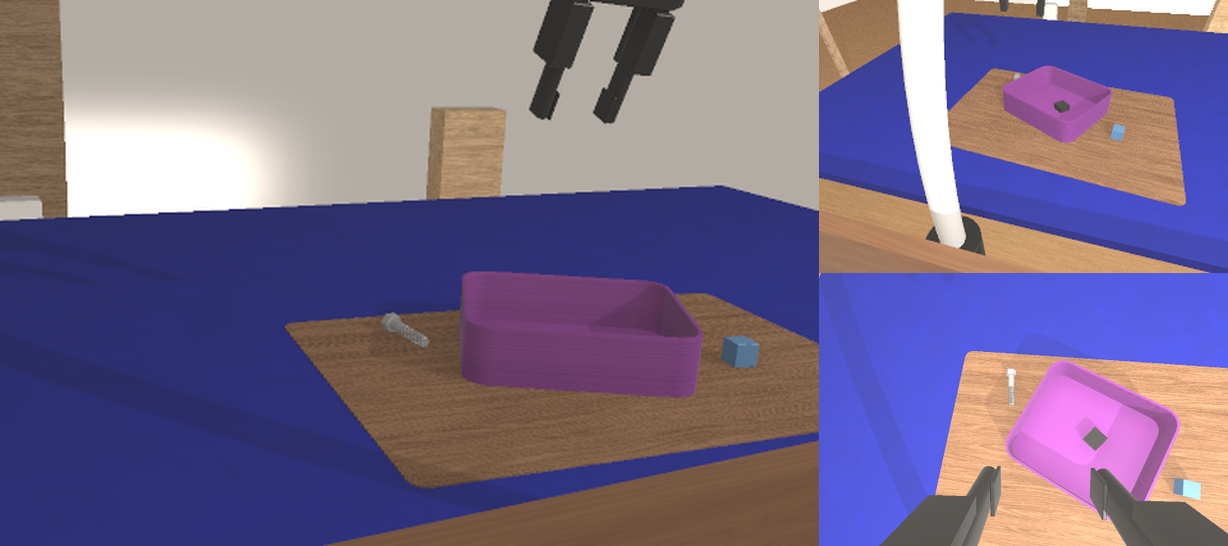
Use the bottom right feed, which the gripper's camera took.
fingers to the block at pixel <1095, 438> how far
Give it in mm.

Around 271mm to the block at pixel <1095, 438>.

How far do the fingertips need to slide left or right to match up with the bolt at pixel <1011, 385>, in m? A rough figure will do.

For the bolt at pixel <1011, 385>: 0.05m to the left.

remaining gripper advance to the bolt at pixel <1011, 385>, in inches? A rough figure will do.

The bolt at pixel <1011, 385>: 12in.

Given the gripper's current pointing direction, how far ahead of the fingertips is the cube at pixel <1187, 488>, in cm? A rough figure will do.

Around 20cm forward.

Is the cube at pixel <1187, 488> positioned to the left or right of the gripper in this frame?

Should be right.

